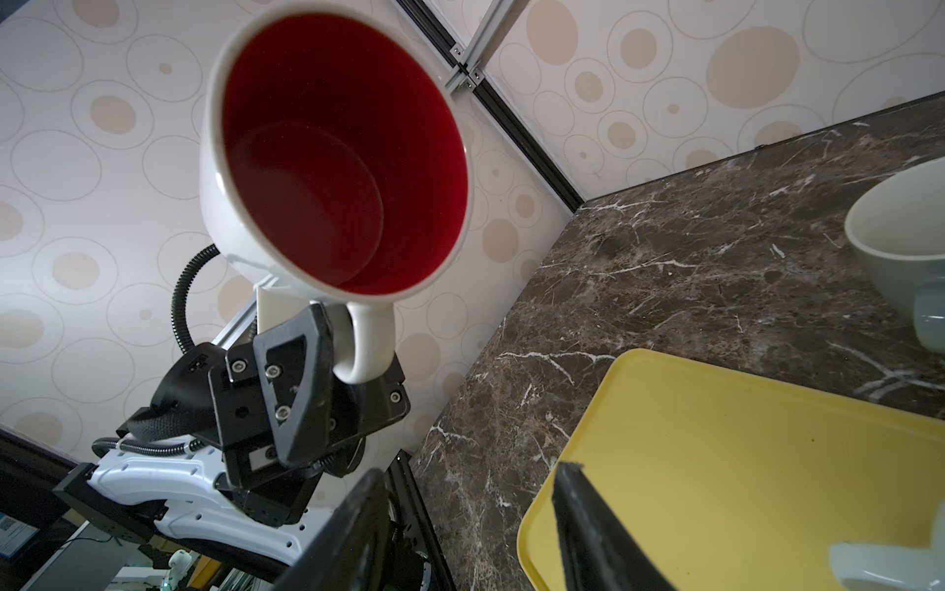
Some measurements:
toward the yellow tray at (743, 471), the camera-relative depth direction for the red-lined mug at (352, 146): farther
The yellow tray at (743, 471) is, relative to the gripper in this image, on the right.
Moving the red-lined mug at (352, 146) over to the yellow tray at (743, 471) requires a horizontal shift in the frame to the right.
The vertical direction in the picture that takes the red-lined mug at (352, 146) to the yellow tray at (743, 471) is down.
